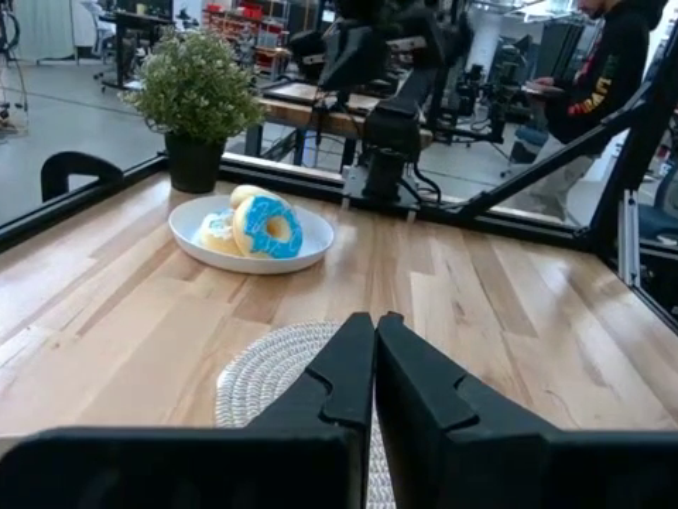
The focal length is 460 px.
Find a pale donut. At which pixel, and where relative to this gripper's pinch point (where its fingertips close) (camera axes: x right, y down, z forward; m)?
(222,235), offset (-0.133, -0.040, 0.372)

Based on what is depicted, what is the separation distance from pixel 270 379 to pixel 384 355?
257 millimetres

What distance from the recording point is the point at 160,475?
0.115 ft

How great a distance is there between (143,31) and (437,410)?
484.2 centimetres

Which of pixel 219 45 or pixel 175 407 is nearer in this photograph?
pixel 175 407

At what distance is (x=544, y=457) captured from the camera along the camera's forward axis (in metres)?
0.036

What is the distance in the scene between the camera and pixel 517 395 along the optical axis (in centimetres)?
37.1

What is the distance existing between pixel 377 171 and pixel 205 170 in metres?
0.264

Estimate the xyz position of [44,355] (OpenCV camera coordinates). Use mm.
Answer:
(-204, 70, 312)

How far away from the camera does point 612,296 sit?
0.600 m

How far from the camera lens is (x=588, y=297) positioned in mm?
581

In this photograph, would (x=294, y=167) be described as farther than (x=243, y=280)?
Yes

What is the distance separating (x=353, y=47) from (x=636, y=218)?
1.670 feet

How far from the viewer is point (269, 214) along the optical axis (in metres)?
0.486

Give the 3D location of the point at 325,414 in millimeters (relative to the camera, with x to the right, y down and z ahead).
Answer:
(-2, 21, 60)

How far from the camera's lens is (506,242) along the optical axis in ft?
2.370

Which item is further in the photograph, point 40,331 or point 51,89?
point 51,89

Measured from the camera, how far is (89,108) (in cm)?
409.6
